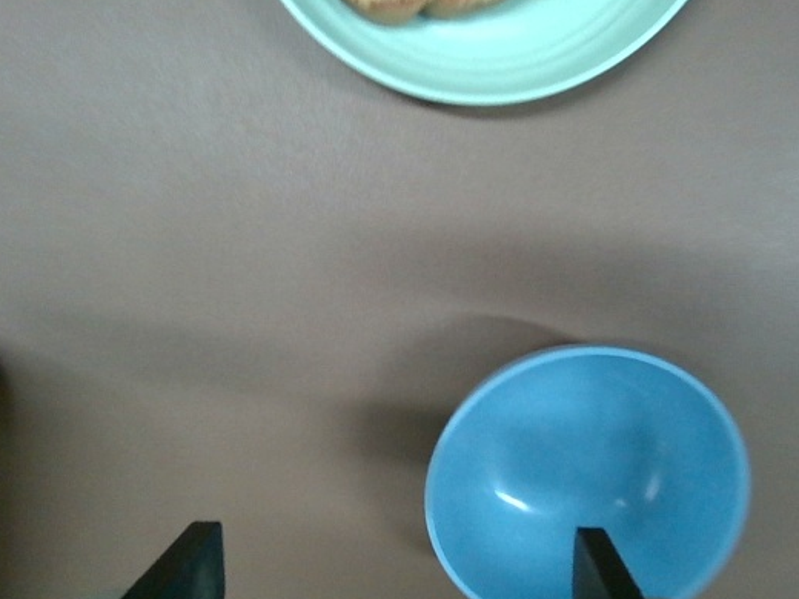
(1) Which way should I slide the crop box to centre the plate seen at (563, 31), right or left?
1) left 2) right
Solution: 2) right
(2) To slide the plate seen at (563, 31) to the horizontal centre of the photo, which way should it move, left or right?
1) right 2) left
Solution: 2) left
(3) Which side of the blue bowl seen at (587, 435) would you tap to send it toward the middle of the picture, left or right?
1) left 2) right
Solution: 2) right
